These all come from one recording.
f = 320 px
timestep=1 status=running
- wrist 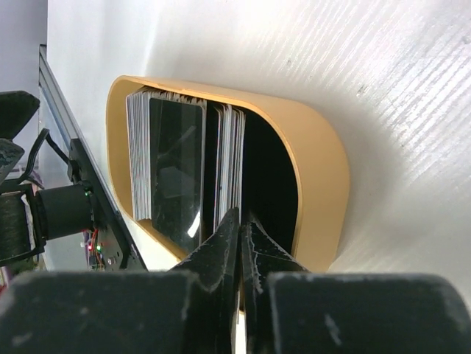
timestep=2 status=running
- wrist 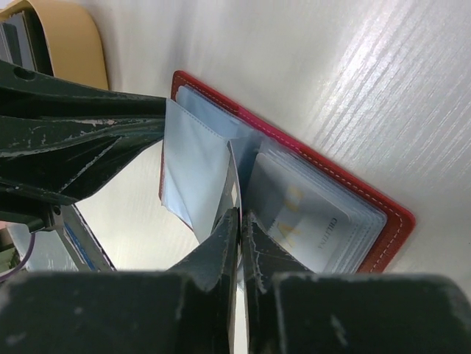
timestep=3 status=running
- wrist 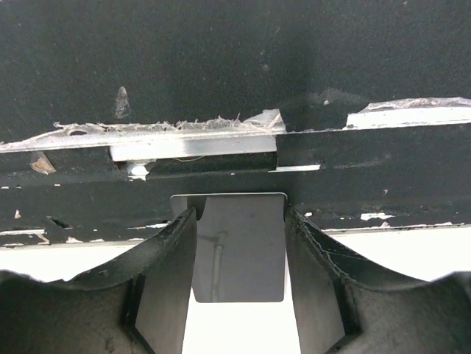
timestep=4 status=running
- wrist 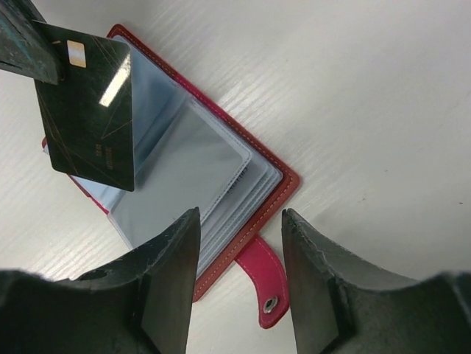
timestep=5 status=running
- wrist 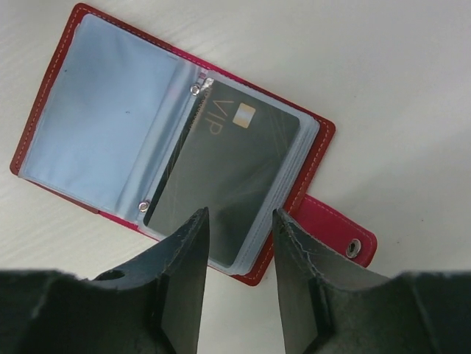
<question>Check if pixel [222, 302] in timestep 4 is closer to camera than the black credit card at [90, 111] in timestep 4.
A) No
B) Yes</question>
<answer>A)</answer>
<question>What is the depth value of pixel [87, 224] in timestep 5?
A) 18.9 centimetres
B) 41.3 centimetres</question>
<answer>A)</answer>
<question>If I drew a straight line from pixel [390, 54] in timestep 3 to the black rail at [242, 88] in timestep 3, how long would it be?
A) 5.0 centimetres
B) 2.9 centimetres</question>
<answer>A)</answer>
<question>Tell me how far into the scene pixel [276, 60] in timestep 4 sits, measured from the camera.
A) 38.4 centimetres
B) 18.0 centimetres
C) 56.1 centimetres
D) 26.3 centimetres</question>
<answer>B)</answer>
